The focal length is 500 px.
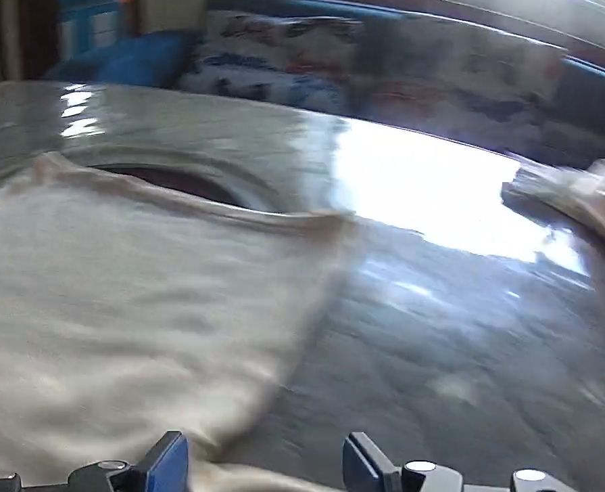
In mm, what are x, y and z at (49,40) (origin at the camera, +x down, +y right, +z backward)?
(-1255, -1429, -2494)

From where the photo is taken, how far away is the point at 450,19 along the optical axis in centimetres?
162.3

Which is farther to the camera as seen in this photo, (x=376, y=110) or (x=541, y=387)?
(x=376, y=110)

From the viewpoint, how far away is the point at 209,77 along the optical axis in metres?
1.727

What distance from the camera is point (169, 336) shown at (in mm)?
236

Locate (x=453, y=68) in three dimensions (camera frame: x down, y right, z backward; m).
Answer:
(-0.638, 0.534, -1.653)

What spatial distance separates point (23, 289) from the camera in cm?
25.9

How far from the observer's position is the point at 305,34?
1749 millimetres

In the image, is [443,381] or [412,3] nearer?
[443,381]

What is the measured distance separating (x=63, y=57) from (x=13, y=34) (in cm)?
37.9

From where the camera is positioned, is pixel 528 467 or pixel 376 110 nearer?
pixel 528 467

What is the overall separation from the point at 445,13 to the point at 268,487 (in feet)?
7.562

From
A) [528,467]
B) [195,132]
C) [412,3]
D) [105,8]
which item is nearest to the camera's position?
[528,467]

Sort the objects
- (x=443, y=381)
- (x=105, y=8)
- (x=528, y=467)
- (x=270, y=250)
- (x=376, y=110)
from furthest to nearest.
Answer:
(x=105, y=8) → (x=376, y=110) → (x=270, y=250) → (x=443, y=381) → (x=528, y=467)

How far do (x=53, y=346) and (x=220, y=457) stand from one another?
0.105 meters

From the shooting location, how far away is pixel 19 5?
2225 mm

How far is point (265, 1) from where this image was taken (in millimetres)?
1841

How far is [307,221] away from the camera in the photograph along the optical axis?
1.137 feet

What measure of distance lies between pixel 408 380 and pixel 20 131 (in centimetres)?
50.5

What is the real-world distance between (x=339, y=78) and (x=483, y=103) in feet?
1.707

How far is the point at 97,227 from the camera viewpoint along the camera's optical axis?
32.3 centimetres

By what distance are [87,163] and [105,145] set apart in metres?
0.043

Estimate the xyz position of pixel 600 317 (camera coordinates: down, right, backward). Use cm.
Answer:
(4.0, 20.3, -29.5)
